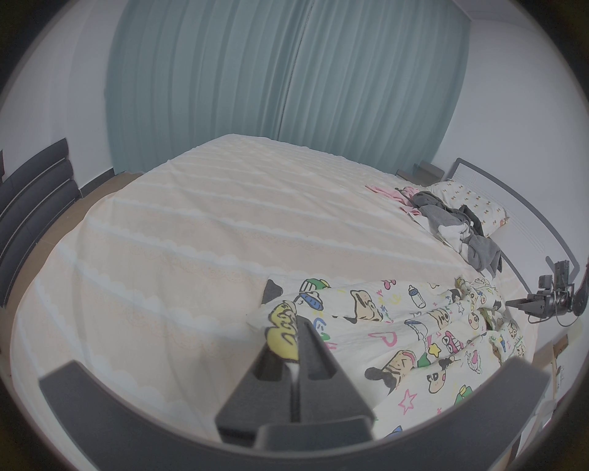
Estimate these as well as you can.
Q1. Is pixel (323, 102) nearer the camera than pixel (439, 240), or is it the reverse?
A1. pixel (439, 240)

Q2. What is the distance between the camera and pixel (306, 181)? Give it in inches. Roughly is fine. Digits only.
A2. 17

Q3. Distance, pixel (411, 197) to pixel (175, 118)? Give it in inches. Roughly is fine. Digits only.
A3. 66

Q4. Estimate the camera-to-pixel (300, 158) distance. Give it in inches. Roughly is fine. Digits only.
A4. 26

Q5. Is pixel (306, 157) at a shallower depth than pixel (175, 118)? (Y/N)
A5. Y

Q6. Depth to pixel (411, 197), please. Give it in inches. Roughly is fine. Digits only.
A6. 22

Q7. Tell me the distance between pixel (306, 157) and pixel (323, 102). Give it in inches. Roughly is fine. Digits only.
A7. 28

